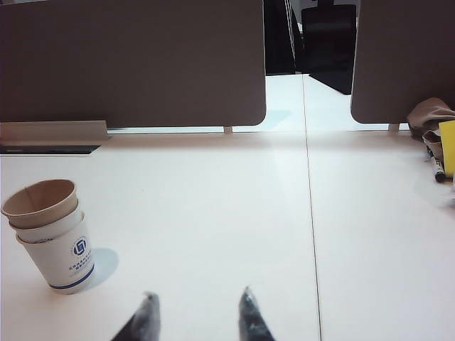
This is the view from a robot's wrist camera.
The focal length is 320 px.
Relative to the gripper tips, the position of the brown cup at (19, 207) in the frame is higher.
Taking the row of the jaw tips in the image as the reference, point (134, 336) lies below it.
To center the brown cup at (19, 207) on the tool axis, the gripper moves 24 cm left and 15 cm down.
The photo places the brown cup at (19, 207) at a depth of 37 cm.
